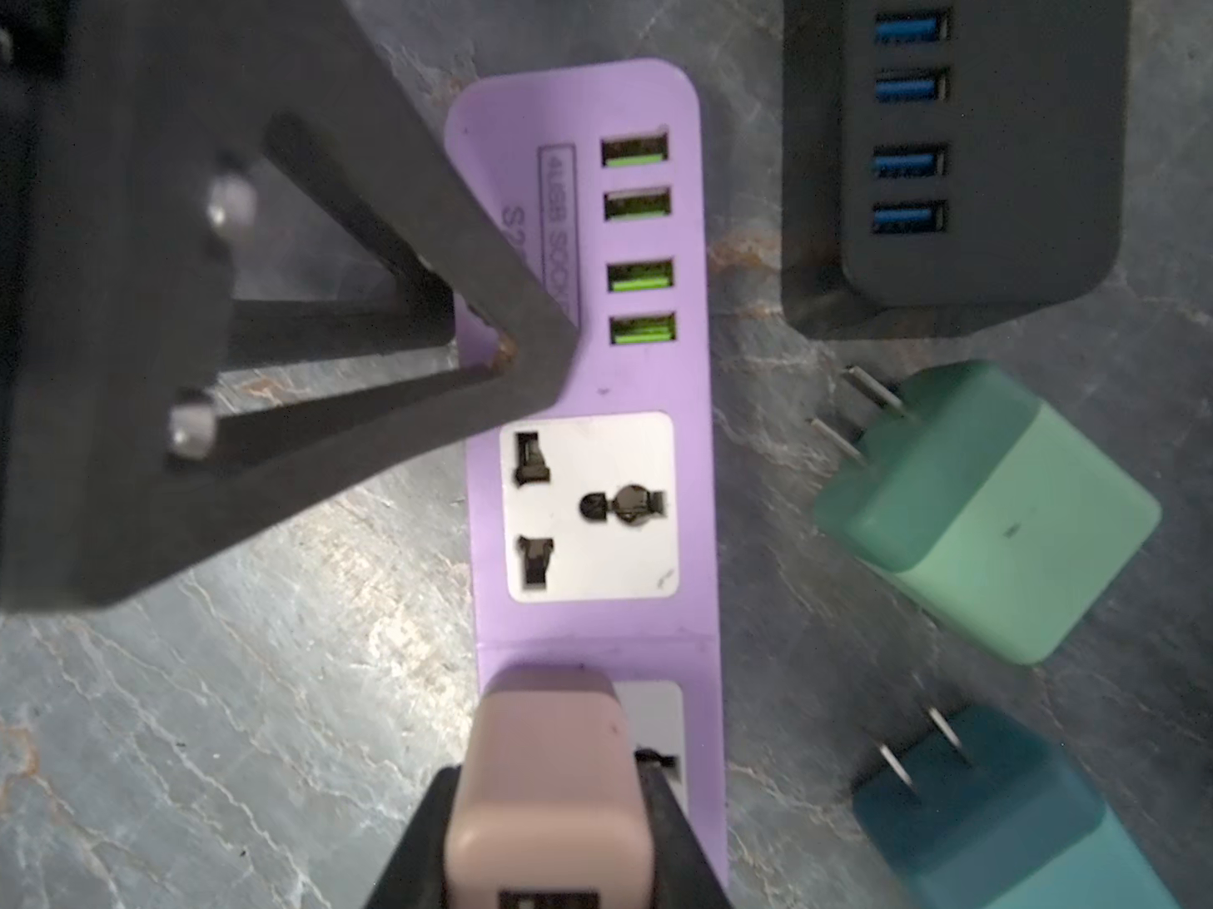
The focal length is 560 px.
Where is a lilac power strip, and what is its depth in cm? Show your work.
Pixel: (575, 147)
Endpoints: (467, 481), (713, 468)
Size in the image = √((713 − 467)² + (481 − 468)²) = 246 px
True size ≈ 4.8 cm
Depth = focal length × true size ÷ size in the image = 560 × 4.8 ÷ 246 = 10.9 cm
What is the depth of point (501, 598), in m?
0.111
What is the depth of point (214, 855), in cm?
15.7
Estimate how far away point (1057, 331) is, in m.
0.130
